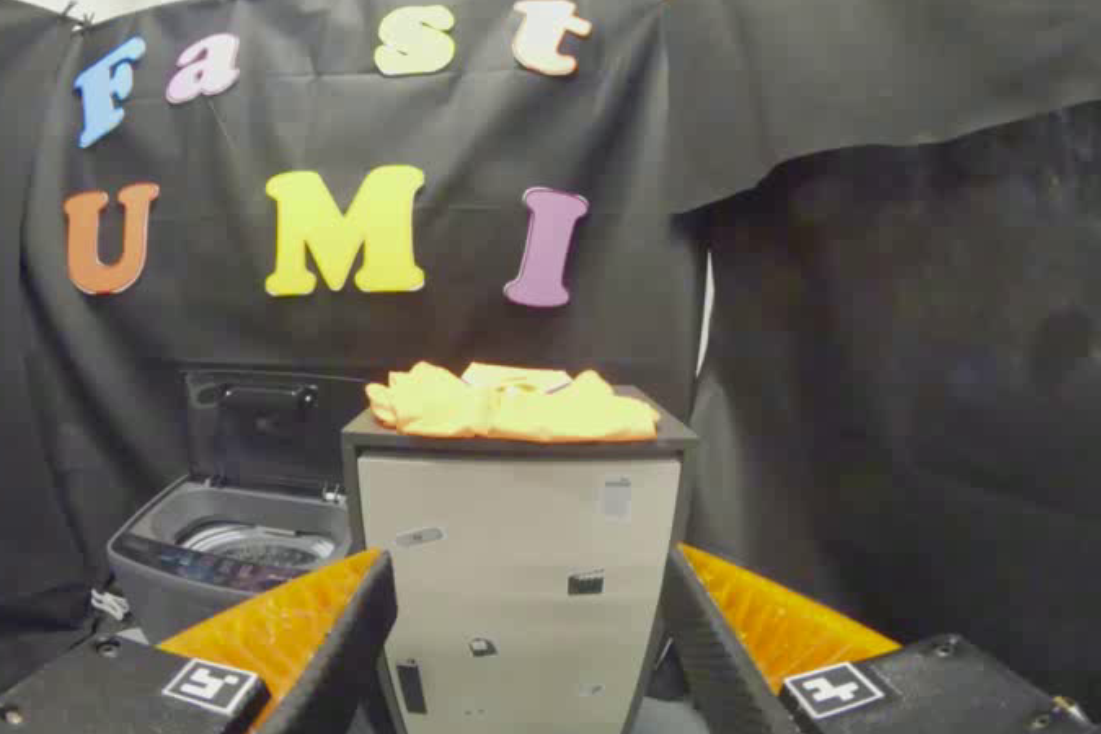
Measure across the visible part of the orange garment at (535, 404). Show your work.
True span ≈ 32.9 cm
Edges: (368, 396), (657, 411)
Apparent span = √((657 - 368)² + (411 - 396)²) = 289 px
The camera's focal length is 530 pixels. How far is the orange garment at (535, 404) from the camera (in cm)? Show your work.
Depth = focal length × true span / apparent span = 530 × 32.9 / 289 = 60.3 cm
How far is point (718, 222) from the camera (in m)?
1.039
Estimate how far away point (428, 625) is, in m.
0.603
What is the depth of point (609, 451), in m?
0.547
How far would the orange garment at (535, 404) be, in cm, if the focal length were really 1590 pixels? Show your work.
Depth = focal length × true span / apparent span = 1590 × 32.9 / 289 = 181.0 cm
